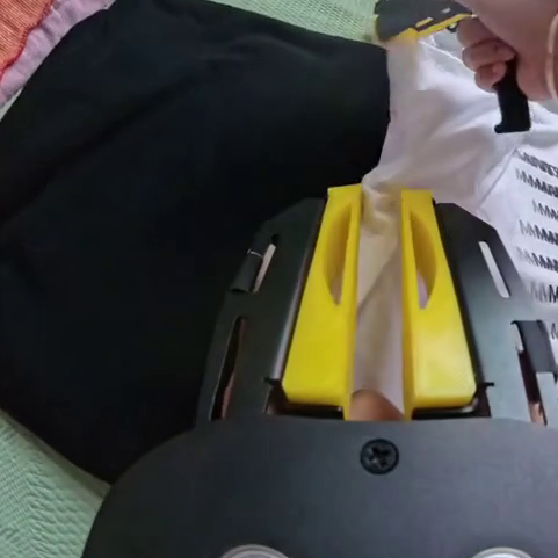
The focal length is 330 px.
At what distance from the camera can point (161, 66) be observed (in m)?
0.190

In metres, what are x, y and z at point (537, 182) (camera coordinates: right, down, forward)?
(0.222, -0.078, 0.211)

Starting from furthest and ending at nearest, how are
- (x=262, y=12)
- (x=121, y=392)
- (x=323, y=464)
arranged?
(x=262, y=12) > (x=121, y=392) > (x=323, y=464)

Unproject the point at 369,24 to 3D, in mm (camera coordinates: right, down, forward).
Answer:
(81, -271, 270)

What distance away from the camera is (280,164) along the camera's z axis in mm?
185

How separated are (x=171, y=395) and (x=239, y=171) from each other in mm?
119

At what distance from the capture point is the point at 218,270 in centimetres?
16.2

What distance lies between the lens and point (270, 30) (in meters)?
0.223

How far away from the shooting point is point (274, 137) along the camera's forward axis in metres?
0.190

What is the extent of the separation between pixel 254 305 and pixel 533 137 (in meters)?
0.314

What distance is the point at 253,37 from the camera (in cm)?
21.7

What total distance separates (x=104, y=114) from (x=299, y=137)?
0.404 ft

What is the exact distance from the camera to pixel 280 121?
0.640 feet

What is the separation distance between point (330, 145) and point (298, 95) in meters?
0.047

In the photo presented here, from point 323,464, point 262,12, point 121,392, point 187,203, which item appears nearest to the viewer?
point 323,464

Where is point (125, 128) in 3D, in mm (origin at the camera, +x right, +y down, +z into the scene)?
(-95, -81, 173)

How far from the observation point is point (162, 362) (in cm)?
14.6

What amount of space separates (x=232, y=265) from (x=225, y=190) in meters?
0.042

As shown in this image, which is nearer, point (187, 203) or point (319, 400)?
point (319, 400)

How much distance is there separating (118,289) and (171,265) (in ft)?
0.093

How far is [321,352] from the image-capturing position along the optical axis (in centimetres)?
7.6

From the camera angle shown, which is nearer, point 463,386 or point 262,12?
point 463,386

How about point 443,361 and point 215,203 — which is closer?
point 443,361
